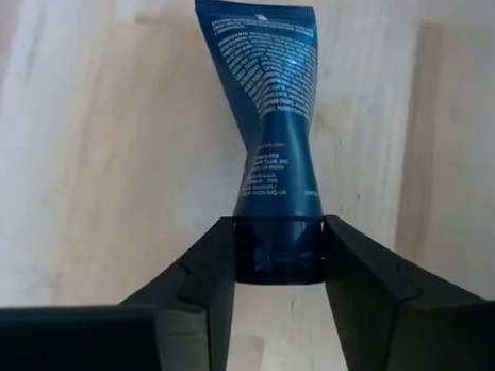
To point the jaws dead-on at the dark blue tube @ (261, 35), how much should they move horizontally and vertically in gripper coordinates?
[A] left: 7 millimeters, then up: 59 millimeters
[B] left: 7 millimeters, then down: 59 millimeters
A
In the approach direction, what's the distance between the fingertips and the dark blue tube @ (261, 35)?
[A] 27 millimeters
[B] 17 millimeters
A
